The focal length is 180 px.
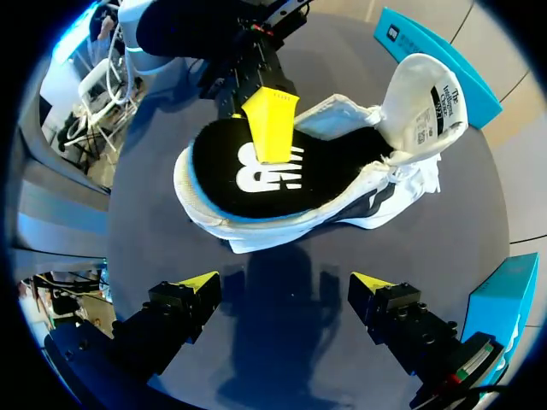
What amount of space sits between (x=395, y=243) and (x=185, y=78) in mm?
475

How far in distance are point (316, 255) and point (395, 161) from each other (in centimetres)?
12.9

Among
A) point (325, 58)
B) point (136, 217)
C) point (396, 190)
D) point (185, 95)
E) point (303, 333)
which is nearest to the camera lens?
point (396, 190)

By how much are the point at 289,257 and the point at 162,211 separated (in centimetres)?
17.5

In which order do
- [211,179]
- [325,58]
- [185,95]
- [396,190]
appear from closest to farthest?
[211,179]
[396,190]
[185,95]
[325,58]

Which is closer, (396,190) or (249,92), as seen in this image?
(249,92)

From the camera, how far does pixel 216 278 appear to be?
0.101 metres

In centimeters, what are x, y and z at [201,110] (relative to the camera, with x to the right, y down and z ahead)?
(-13.5, -16.0, 23.4)

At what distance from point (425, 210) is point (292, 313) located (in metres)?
0.228

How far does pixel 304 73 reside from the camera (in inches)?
10.03

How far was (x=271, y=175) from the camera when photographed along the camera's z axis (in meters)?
0.091

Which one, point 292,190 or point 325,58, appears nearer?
point 292,190

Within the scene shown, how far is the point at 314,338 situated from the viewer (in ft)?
0.560

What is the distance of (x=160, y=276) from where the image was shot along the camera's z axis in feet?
0.595

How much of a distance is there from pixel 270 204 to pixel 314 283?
13.3cm

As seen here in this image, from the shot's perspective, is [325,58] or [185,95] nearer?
[185,95]

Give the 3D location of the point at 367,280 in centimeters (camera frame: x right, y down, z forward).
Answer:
(4.9, 4.2, 9.4)

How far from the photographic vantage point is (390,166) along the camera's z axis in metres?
0.102

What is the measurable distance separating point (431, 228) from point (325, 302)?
186 mm

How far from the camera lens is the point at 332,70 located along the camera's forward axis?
260 mm

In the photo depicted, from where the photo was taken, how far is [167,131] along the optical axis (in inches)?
8.89

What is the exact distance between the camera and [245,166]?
8.5 cm

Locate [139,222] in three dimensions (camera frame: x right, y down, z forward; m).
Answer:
(-0.209, 0.018, 0.195)
